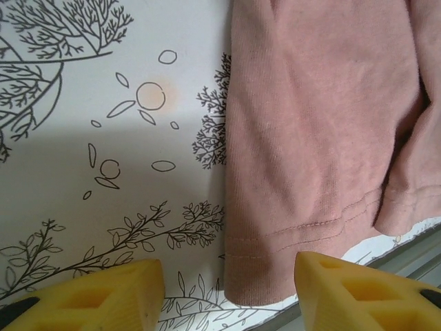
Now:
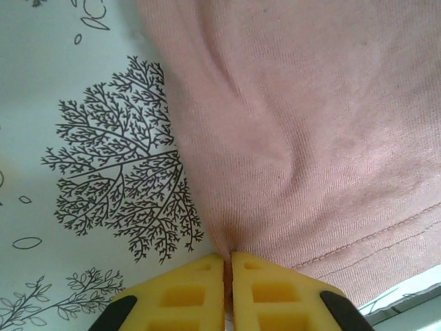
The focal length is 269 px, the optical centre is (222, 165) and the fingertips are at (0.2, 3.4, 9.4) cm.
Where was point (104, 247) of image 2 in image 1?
[218, 183]
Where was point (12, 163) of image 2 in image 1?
[176, 91]
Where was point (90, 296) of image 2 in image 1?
[196, 227]
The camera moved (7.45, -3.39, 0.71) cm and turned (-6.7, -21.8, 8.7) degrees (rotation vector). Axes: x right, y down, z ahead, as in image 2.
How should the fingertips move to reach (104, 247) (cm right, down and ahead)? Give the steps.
In image 1: (218, 183)
Lens distortion: small
Without the rotation = (218, 183) rotated by (6.7, 21.8, -8.7) degrees = (325, 144)
Disparity in x = 325 − 104 = 221 px
Pixels from centre = 325 − 222 = 103 px
Depth = (focal length × move right − pixels from centre × move ahead) ÷ disparity = (269 × 7.45 − 103 × 0.71) ÷ 221 = (2004.05 − 73.13) ÷ 221 = 1930.92 ÷ 221 = 8.7 cm
Right of the camera = (x − centre x) × depth ÷ focal length = (104 − 222) × 8.7 ÷ 269 = -3.8 cm
Down from the camera = (y − centre y) × depth ÷ focal length = (247 − 165) × 8.7 ÷ 269 = 2.7 cm
From the fingertips = (right, down, depth) − fingertips = (-3.8, 2.7, 8.7) − (0.2, 3.4, 9.4) = (-4.0, -0.7, -0.7) cm
Between the fingers? maybe
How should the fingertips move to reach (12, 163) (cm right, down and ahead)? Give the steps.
In image 1: (176, 91)
Lens distortion: small
Without the rotation = (176, 91) rotated by (6.7, 21.8, -8.7) degrees = (266, 56)
Disparity in x = 266 − 12 = 254 px
Pixels from centre = 266 − 222 = 44 px
Depth = (focal length × move right − pixels from centre × move ahead) ÷ disparity = (269 × 7.45 − 44 × 0.71) ÷ 254 = (2004.05 − 31.24) ÷ 254 = 1972.81 ÷ 254 = 7.8 cm
Right of the camera = (x − centre x) × depth ÷ focal length = (12 − 222) × 7.8 ÷ 269 = -6.1 cm
Down from the camera = (y − centre y) × depth ÷ focal length = (163 − 165) × 7.8 ÷ 269 = -0.1 cm
From the fingertips = (right, down, depth) − fingertips = (-6.1, -0.1, 7.8) − (0.2, 3.4, 9.4) = (-6.3, -3.5, -1.6) cm
Between the fingers? no
